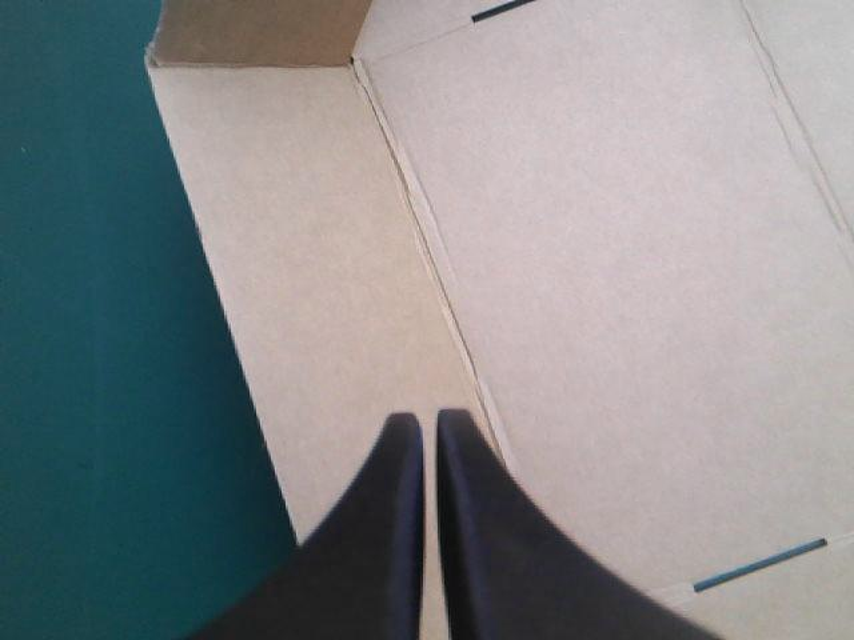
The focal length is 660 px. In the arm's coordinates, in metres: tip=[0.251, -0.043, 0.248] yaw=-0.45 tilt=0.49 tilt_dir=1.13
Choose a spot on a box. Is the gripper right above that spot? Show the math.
Box: pixel (562, 219)
Where the gripper would land: (429, 406)
Error right in the picture: about 0.064 m
Error up in the picture: about 0.083 m
Picture right, in the arm's axes = (cos(yaw), sin(yaw)) = (cos(-0.45), sin(-0.45)) = (0.900, -0.435)
Picture up, in the arm's axes = (-sin(yaw), cos(yaw)) = (0.435, 0.900)
Move = error right * picture right + error up * picture up = 0.064 * (0.900, -0.435) + 0.083 * (0.435, 0.900) = (0.094, 0.047) m
Goal = tip + move = (0.251, -0.043) + (0.094, 0.047) = (0.345, 0.004) m
Distance to move = sqrt(0.094^2 + 0.047^2) = 0.105 m
Lined up (within 0.02 m)? 0.105 >= 0.02, so no
